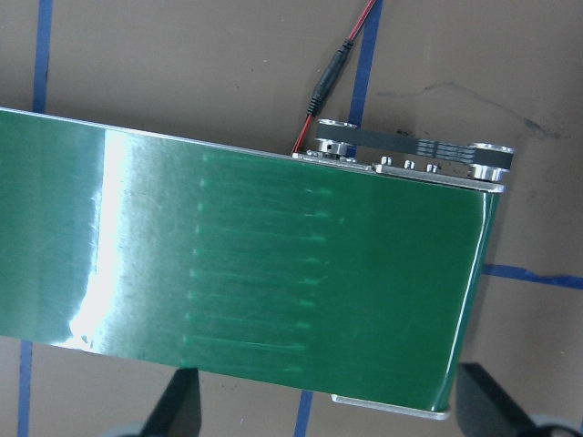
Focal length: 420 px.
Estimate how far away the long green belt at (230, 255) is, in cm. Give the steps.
Real size ~ 14.5 cm
Edges: (210, 370), (249, 151)
Apparent size = sqrt((249 - 210)**2 + (370 - 151)**2) = 222 px
Depth = focal length * real size / apparent size = 420 * 14.5 / 222 = 27.4 cm
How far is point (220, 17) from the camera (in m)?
0.309
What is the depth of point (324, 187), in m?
0.258
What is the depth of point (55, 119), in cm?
25.8
